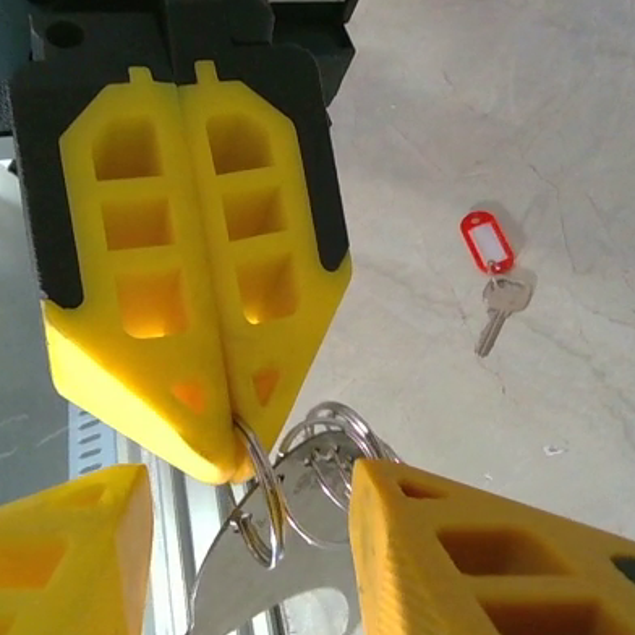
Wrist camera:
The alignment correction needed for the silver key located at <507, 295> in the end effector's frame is 15.7 centimetres to the right and 11.4 centimetres down.
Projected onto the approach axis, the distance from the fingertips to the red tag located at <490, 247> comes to 29.1 centimetres.
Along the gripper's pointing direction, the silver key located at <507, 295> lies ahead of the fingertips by 26.1 centimetres.
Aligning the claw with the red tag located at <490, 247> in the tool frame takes 15.3 centimetres to the right and 9.6 centimetres down.
